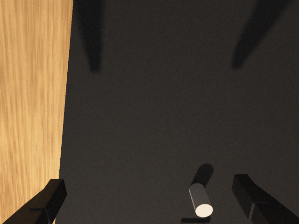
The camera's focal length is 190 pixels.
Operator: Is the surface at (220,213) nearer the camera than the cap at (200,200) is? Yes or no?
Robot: No.
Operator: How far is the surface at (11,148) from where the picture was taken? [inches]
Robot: The camera is 6.7 in from the surface at (11,148).
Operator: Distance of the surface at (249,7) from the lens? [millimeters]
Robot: The camera is 133 mm from the surface at (249,7).
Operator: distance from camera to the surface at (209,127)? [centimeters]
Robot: About 16.4 cm.
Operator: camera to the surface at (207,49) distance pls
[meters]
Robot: Its depth is about 0.142 m.
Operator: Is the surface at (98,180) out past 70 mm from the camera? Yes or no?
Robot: Yes.
